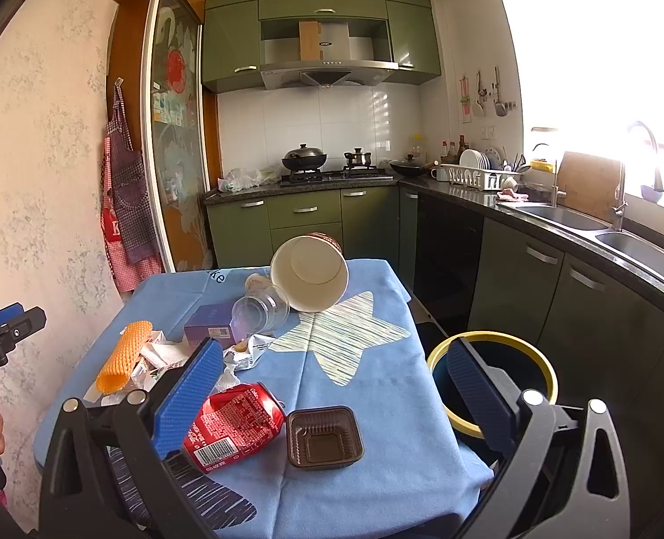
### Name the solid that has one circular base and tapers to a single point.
That solid is a cone.

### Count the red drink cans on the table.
One can

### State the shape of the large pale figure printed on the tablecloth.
It is a five-pointed star.

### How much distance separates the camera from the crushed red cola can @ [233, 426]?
It's 21.6 cm away.

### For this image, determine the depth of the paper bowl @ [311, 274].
48.9 cm from the camera.

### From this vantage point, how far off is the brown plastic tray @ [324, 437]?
It's about 24.7 cm away.

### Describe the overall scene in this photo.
A kitchen with green cabinets and a dark countertop has a table in the foreground covered with a blue cloth. Used packaging is scattered on the table, including a dented drink can, a tipped paper tub, a clear plastic cup and a brown tray. A bin stands beside the table, and two dark gripper fingers with blue pads reach in from the bottom.

